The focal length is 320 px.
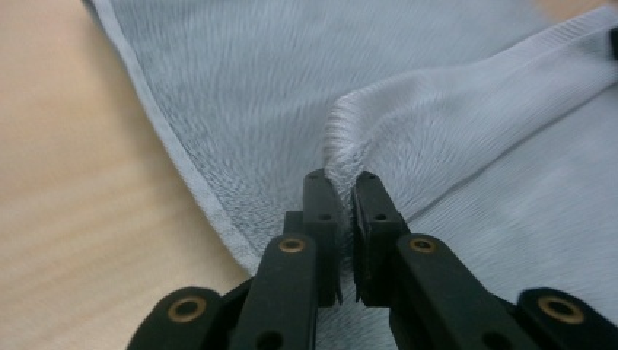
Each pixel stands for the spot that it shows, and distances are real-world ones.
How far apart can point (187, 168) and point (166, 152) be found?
0.02m

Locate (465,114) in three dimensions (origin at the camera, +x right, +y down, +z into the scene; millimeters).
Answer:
(87, -34, 176)

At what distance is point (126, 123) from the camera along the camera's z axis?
135mm

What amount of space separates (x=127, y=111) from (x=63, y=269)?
6.8 cm

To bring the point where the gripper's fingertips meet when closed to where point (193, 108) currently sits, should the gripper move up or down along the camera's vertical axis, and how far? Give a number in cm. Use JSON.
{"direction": "up", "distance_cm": 3.5}

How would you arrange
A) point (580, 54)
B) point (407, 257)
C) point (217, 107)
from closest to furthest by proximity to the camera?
point (407, 257) < point (217, 107) < point (580, 54)

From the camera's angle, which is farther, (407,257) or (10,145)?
(10,145)

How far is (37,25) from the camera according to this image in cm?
15.1

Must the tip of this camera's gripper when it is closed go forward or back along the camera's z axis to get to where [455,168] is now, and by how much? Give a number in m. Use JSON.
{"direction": "forward", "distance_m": 0.042}

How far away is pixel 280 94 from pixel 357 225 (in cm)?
9.1

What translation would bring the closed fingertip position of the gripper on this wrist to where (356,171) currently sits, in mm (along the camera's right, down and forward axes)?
(7, -9, 1)

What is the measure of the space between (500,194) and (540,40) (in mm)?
148

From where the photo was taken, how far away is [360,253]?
8.6 cm

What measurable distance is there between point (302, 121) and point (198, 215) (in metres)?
0.07

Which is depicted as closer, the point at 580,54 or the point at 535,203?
the point at 535,203

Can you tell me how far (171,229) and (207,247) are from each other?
30 millimetres

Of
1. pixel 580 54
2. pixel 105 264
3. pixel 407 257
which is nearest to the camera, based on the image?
pixel 407 257

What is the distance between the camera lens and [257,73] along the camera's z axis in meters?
0.16

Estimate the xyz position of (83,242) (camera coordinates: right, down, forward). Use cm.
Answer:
(-7.7, 2.3, 10.8)

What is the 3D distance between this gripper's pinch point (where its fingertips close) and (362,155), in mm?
22

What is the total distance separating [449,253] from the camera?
0.226ft

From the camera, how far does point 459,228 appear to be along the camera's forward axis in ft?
0.46

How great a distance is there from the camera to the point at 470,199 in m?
0.15

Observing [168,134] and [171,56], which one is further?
[171,56]

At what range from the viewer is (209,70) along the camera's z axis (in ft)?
0.49

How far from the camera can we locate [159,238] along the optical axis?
0.11 metres

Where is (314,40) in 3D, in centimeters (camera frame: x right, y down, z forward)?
(0.3, -7.8, 18.3)
